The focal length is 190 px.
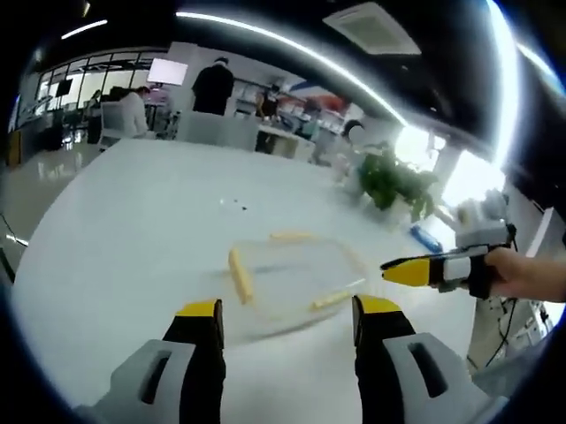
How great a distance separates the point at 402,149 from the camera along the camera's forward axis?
438.2cm

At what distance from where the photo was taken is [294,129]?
442.8cm

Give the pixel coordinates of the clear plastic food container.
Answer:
(292, 278)

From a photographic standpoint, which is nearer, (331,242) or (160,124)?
(331,242)

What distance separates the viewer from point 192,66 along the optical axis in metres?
2.713

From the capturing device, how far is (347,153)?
85.5cm

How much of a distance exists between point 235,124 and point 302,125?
3.676 metres

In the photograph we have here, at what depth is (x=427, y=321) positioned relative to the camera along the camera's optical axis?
261mm

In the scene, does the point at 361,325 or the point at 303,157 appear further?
the point at 303,157

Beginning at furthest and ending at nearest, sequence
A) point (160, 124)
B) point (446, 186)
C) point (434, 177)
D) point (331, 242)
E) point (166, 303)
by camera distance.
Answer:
point (446, 186), point (160, 124), point (434, 177), point (331, 242), point (166, 303)

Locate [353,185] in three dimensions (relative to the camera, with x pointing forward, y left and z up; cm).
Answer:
(81.1, -29.2, 11.9)

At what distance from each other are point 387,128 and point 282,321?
19.391 feet

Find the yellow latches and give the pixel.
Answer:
(240, 275)

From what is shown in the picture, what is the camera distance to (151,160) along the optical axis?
19.11 inches

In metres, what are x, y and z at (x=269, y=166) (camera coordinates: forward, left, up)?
(0.802, 0.085, 0.199)

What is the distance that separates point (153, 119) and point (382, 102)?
4.954 m

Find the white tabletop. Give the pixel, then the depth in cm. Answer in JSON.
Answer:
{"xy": [133, 230], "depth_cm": 23.6}

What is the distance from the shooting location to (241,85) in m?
3.579

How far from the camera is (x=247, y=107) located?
3983mm

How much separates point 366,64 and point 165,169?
4.152 meters
